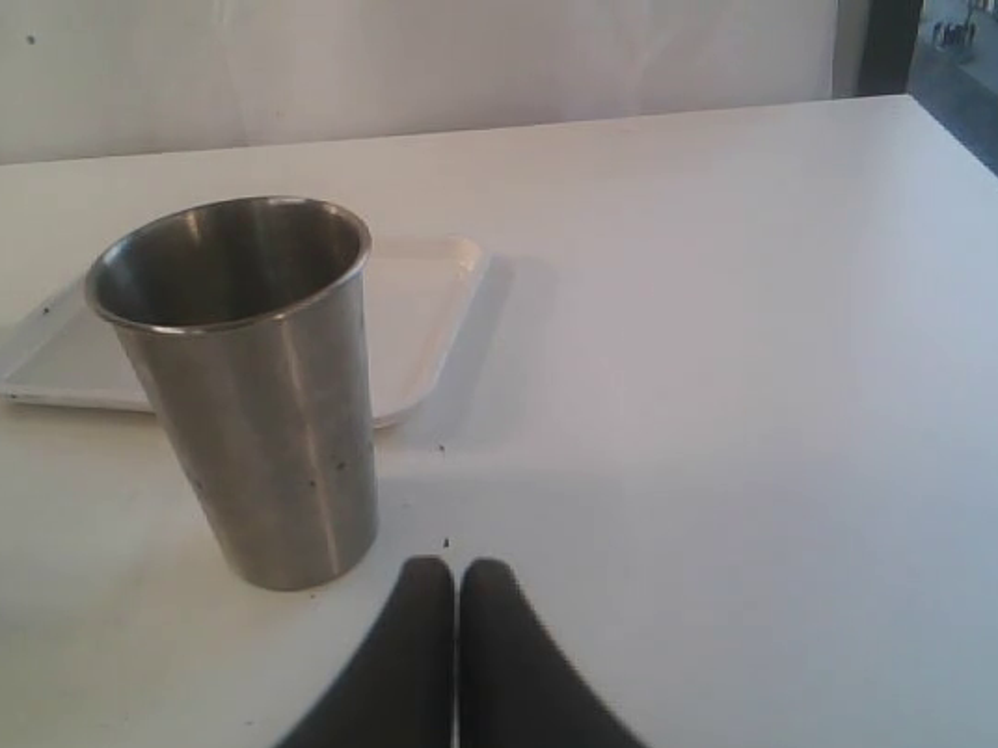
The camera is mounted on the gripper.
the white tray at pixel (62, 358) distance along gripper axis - 15.0 inches.
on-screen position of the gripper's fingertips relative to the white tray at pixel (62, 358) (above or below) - Below.
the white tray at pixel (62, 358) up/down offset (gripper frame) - Down by 3.0 inches.
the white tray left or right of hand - Left.
